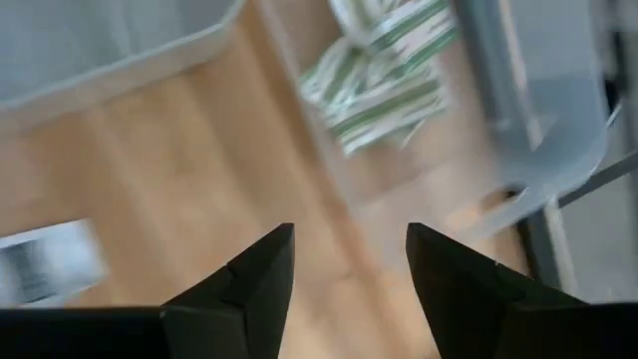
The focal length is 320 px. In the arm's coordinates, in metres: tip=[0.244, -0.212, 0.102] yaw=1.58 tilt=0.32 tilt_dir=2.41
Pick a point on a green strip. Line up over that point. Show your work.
Green strip: pixel (360, 120)
Going straight down, the gripper lands at: (306, 185)
Gap right in the picture ≈ 0.036 m
Gap up in the picture ≈ 0.044 m
Picture right, in the arm's axes = (cos(yaw), sin(yaw)) = (cos(1.58), sin(1.58)) = (-0.009, 1.000)
Picture up, in the arm's axes = (-sin(yaw), cos(yaw)) = (-1.000, -0.009)
Move = gap right · picture right + gap up · picture up = 0.036 · (-0.009, 1.000) + 0.044 · (-1.000, -0.009) = (-0.044, 0.036) m
New position = tip + move = (0.244, -0.212) + (-0.044, 0.036) = (0.200, -0.176) m
Length of the move = √((-0.044)² + 0.036²) = 0.057 m
Lined up before the move (within 0.02 m)? 0.057 ≥ 0.02, so no
